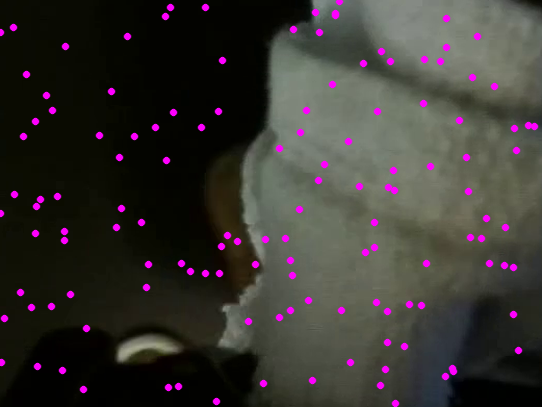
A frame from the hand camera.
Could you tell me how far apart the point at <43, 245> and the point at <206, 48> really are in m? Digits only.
0.102
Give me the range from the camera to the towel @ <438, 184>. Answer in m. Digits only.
0.112
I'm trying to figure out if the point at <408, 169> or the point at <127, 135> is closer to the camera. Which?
point at <408, 169>
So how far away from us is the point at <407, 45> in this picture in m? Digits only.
0.120
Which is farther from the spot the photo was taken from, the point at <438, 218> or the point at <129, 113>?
point at <129, 113>
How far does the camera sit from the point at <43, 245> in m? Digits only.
0.300
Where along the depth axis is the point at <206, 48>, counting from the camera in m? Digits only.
0.281
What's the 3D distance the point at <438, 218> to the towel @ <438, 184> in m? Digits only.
0.005
